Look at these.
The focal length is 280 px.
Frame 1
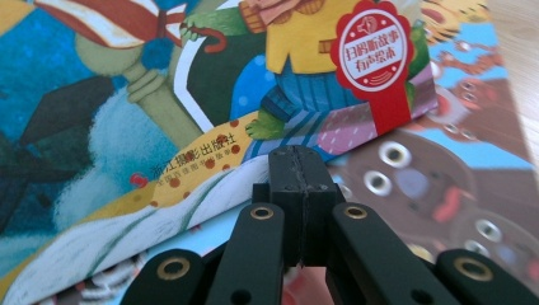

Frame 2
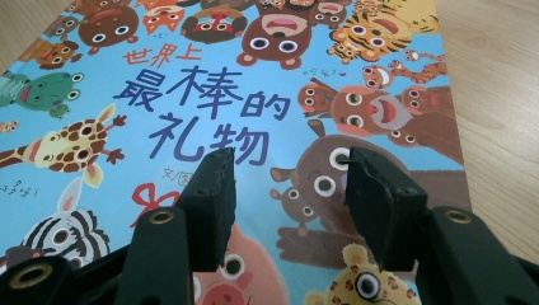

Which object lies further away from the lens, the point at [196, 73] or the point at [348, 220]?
point at [196, 73]
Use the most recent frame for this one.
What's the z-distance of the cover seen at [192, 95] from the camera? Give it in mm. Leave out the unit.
154
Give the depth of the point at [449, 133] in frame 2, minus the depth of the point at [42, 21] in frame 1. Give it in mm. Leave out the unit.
47
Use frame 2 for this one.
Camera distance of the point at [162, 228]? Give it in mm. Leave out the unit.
62
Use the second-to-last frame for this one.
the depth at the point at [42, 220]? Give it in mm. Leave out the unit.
93
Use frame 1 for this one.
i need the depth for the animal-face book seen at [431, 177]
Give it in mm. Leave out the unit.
111
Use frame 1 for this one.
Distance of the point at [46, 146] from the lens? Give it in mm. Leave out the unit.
90
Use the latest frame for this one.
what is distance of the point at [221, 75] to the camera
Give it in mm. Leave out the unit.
161
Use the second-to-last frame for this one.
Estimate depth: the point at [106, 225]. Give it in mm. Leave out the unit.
99
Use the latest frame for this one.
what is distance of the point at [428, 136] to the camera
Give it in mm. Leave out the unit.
130
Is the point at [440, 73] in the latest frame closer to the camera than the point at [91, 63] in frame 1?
No
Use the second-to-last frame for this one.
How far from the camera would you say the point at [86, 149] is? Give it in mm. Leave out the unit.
93
